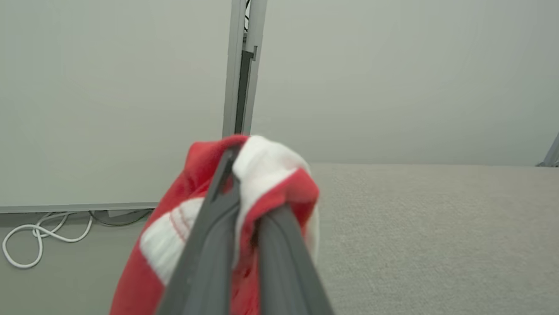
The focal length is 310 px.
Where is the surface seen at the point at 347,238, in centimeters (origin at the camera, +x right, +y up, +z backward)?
(7.3, -8.9, -35.3)

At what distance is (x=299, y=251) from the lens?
66mm

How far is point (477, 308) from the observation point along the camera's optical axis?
0.945 ft

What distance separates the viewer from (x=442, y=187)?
48.6 cm

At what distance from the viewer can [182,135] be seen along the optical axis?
731mm

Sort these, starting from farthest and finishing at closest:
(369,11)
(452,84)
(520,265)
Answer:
(452,84), (369,11), (520,265)

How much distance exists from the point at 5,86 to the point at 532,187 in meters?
0.987

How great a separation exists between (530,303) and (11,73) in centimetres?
87.3

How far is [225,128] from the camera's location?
755 millimetres

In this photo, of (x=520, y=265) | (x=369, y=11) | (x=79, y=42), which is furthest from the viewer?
(x=369, y=11)

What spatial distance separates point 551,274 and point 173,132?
2.235 ft

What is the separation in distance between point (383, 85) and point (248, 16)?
1.264 feet

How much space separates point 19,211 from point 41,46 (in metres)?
0.424

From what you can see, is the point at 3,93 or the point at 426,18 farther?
the point at 426,18

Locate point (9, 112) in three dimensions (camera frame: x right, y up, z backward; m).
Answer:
(-0.580, 0.094, -0.594)

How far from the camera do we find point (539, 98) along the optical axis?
97.3cm

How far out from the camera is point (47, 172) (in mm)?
678

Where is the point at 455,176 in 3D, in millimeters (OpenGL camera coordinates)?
(285, -31, -532)

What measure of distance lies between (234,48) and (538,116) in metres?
0.971

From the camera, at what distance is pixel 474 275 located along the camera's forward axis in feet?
1.063

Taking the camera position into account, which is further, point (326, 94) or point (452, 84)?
point (452, 84)

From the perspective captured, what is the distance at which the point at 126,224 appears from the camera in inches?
32.04

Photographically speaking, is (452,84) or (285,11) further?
(452,84)
